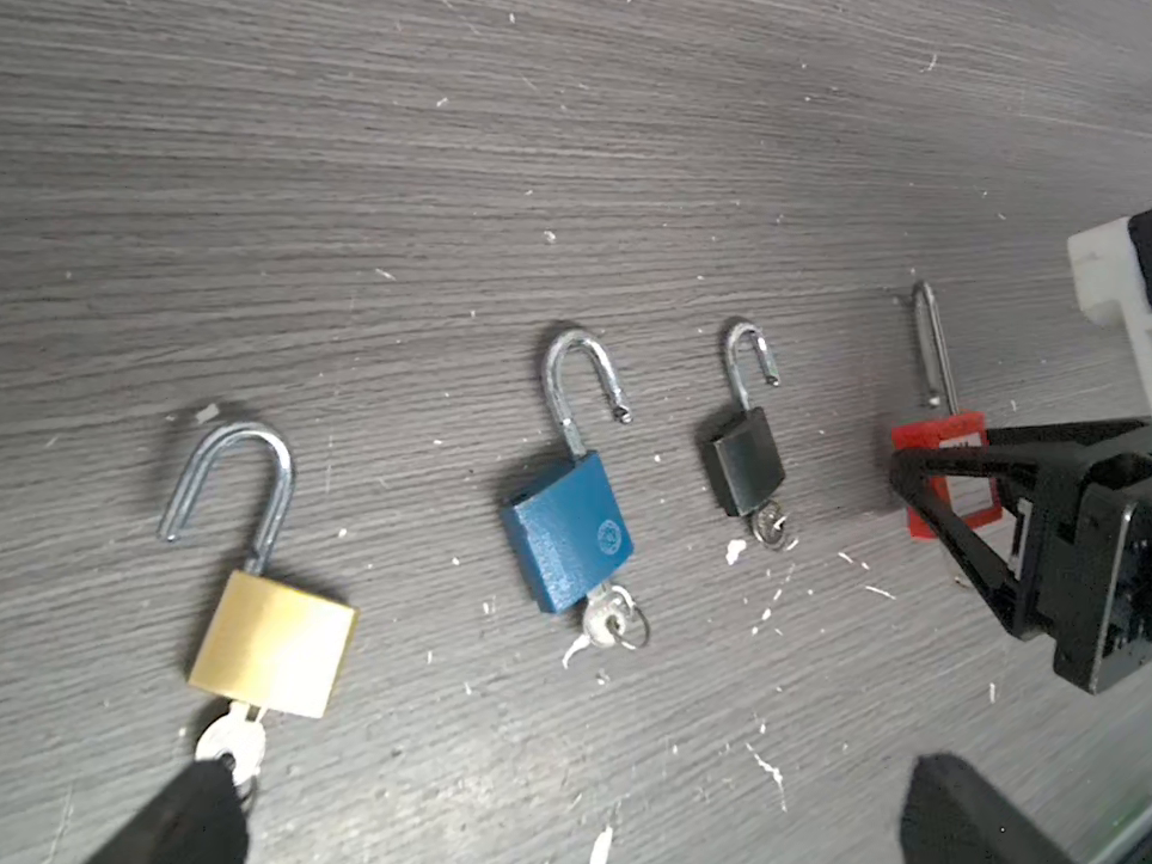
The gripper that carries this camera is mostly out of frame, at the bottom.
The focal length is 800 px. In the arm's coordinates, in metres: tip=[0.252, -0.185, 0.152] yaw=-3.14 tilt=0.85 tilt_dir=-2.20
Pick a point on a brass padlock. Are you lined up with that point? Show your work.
Brass padlock: at (273, 647)
Spot straight below the gripper: (267, 658)
Offset right in the image ≈ 0.001 m
Offset up in the image ≈ 0.002 m
Image right, in the arm's axes = (cos(yaw), sin(yaw)) = (cos(-3.14), sin(-3.14)) = (-1.000, -0.002)
Image up, in the arm's axes = (-sin(yaw), cos(yaw)) = (0.002, -1.000)
Move = offset right * image right + offset up * image up = 0.001 * (-1.000, -0.002) + 0.002 * (0.002, -1.000) = (-0.001, -0.002) m
Target = tip + move = (0.252, -0.185) + (-0.001, -0.002) = (0.251, -0.187) m
Length of the move = sqrt((-0.001)^2 + (-0.002)^2) = 0.002 m
Lined up (within 0.02 m)? 0.002 < 0.02, so yes
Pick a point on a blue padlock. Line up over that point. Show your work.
Blue padlock: at (563, 535)
Spot straight below the gripper: (267, 658)
Offset right in the image ≈ 0.086 m
Offset up in the image ≈ 0.026 m
Image right, in the arm's axes = (cos(yaw), sin(yaw)) = (cos(-3.14), sin(-3.14)) = (-1.000, -0.002)
Image up, in the arm's axes = (-sin(yaw), cos(yaw)) = (0.002, -1.000)
Move = offset right * image right + offset up * image up = 0.086 * (-1.000, -0.002) + 0.026 * (0.002, -1.000) = (-0.086, -0.026) m
Target = tip + move = (0.252, -0.185) + (-0.086, -0.026) = (0.166, -0.211) m
Length of the move = sqrt((-0.086)^2 + (-0.026)^2) = 0.090 m
Already lined up (within 0.02 m)? 0.090 >= 0.02, so no
